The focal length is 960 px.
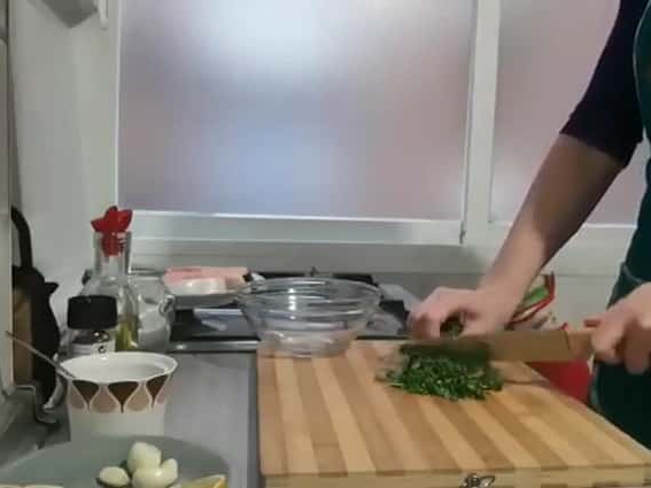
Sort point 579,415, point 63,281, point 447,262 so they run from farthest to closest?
1. point 447,262
2. point 63,281
3. point 579,415

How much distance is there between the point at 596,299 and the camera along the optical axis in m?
1.67

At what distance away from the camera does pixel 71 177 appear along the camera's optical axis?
4.90 feet

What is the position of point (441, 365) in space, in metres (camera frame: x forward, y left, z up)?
(0.84, -0.10, -0.11)

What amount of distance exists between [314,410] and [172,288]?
0.55 metres

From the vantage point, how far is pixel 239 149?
5.54ft

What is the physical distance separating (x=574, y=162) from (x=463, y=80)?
72 centimetres

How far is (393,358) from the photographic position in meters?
0.93

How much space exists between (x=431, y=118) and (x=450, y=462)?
1.14 meters

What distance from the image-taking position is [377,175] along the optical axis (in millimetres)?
1707

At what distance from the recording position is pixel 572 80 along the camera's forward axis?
1701 mm

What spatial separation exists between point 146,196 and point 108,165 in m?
0.08

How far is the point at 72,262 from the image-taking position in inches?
58.6

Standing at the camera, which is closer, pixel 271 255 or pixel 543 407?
pixel 543 407

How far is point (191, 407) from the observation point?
855mm

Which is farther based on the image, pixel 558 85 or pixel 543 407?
pixel 558 85

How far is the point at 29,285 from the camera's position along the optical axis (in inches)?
33.7

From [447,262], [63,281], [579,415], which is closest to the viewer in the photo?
[579,415]

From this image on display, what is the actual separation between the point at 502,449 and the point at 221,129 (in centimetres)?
112

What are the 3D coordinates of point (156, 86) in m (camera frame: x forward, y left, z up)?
(1.66, 0.29, 0.27)

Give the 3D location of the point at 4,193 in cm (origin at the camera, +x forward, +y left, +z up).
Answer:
(79, 26, 4)

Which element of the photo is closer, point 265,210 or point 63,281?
point 63,281

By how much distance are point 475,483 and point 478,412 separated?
15cm
